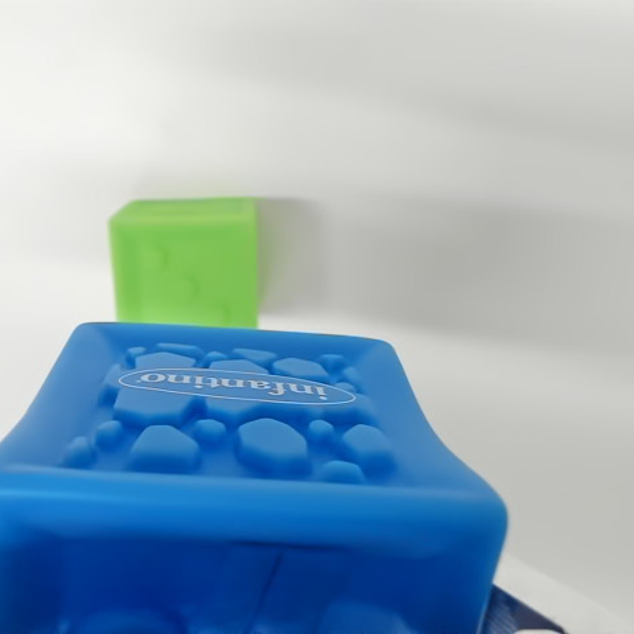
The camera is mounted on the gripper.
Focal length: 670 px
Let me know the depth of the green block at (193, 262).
About 24.7 cm from the camera.
